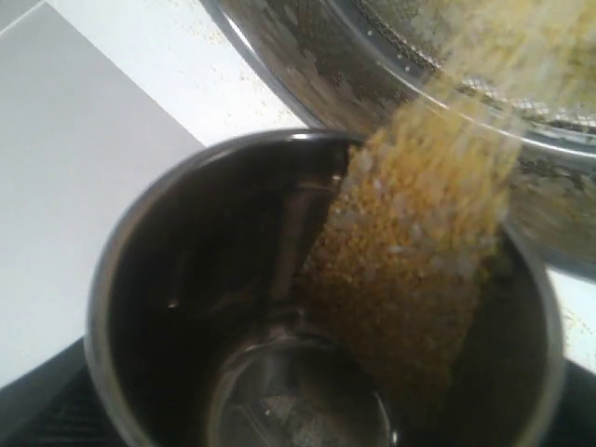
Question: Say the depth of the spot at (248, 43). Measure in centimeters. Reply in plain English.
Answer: That's 16.3 cm.

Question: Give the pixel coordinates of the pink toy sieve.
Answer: I don't see any pink toy sieve in this image.

